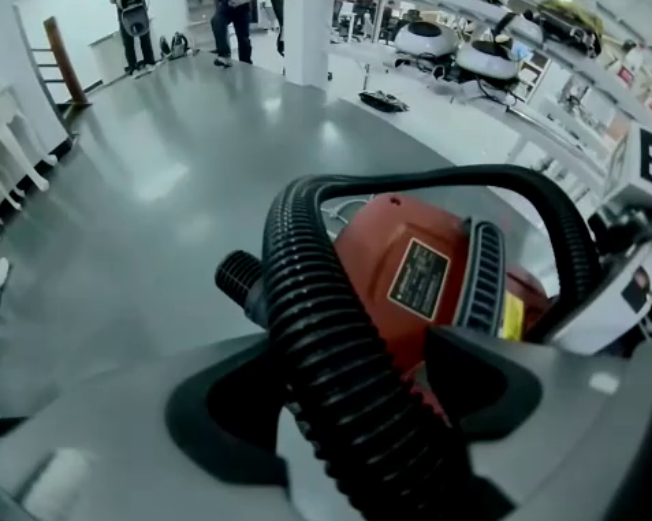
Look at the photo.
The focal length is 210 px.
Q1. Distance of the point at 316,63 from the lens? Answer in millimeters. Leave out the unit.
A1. 1087

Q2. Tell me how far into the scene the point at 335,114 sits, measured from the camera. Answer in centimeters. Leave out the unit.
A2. 104.5

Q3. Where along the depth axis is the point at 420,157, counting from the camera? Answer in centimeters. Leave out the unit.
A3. 89.8

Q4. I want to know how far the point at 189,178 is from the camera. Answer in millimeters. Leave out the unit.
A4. 809

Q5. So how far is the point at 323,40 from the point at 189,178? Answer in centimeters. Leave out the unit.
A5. 127.9

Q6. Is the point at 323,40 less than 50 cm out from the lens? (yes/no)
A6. No

